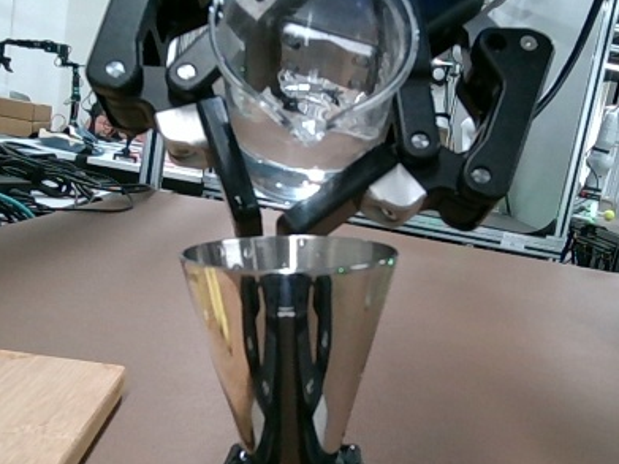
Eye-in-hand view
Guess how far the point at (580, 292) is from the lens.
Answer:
The camera is 107 cm from the point at (580, 292).
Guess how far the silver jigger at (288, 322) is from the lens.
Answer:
The camera is 11 cm from the silver jigger at (288, 322).
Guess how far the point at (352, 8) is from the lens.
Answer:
The camera is 19 cm from the point at (352, 8).
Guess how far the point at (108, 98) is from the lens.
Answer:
The camera is 21 cm from the point at (108, 98).
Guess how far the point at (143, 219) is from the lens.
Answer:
The camera is 102 cm from the point at (143, 219).
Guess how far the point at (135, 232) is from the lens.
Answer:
The camera is 91 cm from the point at (135, 232).
